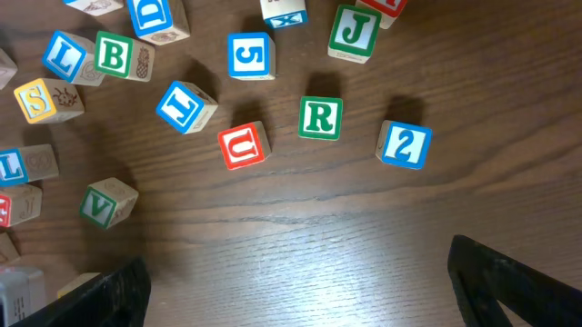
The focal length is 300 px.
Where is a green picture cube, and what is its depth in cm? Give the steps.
Pixel: (322, 109)
Edge pixels: (299, 116), (341, 120)
Apparent size = sqrt((341 - 299)^2 + (120 - 116)^2) = 42 px
Actual size: about 3.0 cm
Depth = focal length * actual size / apparent size = 300 * 3.0 / 42 = 21.4 cm
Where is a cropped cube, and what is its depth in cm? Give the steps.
Pixel: (110, 199)
Edge pixels: (86, 192), (130, 213)
Apparent size = sqrt((130 - 86)^2 + (213 - 192)^2) = 49 px
Actual size: about 4.0 cm
Depth = focal length * actual size / apparent size = 300 * 4.0 / 49 = 24.5 cm
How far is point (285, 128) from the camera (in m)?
0.247
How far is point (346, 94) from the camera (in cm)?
23.6
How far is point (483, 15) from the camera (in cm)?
21.5
